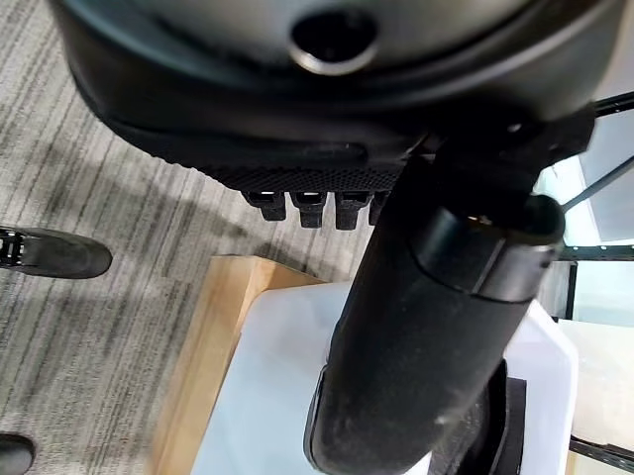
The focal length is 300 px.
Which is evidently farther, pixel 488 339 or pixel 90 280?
pixel 90 280

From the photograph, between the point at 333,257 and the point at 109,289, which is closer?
the point at 109,289

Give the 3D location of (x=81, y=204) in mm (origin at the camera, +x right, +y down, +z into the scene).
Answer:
(-372, -67, 449)

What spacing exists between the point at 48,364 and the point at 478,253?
1.944 feet

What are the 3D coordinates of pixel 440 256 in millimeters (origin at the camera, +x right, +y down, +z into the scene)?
(24, 2, 66)

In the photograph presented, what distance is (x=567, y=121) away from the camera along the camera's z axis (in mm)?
56

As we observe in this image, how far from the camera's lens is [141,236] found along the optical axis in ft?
1.608

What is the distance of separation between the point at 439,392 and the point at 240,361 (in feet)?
1.345

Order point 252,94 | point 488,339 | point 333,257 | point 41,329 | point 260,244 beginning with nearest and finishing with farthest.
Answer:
point 252,94 < point 488,339 < point 41,329 < point 260,244 < point 333,257

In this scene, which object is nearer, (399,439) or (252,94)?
(252,94)

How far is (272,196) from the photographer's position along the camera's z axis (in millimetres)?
127

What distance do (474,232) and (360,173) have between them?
1.57 inches

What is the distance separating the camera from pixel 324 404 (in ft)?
0.320

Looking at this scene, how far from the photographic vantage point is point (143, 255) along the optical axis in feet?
1.613

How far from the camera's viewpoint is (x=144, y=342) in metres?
0.492

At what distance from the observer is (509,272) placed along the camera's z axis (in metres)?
0.064

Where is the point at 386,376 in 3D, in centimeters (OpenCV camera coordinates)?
(1.5, 3.5, 8.2)

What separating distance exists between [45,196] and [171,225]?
0.165 metres

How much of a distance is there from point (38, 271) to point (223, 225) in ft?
0.863

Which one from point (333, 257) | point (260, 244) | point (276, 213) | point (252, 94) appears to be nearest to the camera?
point (252, 94)

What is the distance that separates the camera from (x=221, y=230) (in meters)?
0.561

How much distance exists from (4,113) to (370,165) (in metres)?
0.585

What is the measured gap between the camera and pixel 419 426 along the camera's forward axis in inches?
3.39
